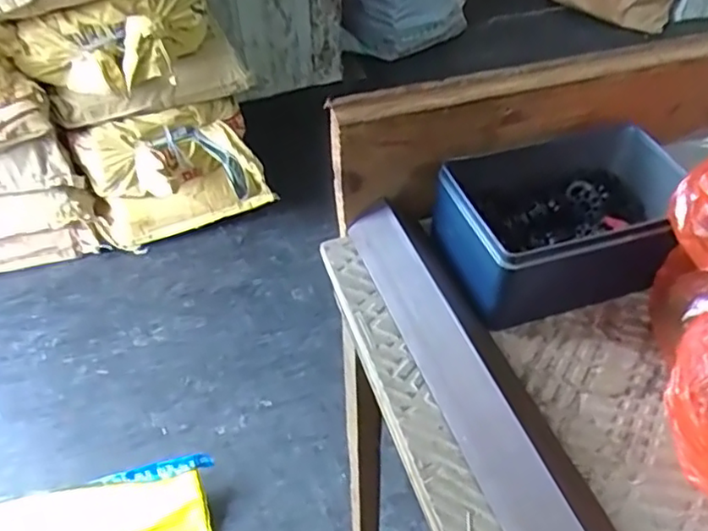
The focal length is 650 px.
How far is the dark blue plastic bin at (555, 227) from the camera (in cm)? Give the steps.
Edge pixels: (432, 230), (686, 172)
Physical size ≈ 16.1 cm
Size in pixels = sqrt((686 - 432)^2 + (230 - 172)^2) = 261 px
Depth = focal length * physical size / size in pixels = 650 * 16.1 / 261 = 40.1 cm
